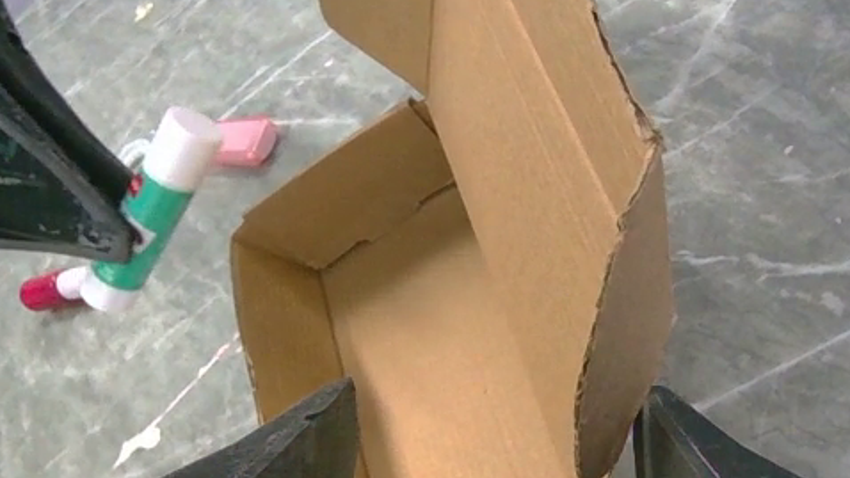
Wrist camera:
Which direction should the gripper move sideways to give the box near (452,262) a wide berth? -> right
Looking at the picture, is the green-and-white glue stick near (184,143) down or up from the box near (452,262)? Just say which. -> up
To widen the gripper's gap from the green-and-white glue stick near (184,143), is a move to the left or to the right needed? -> right
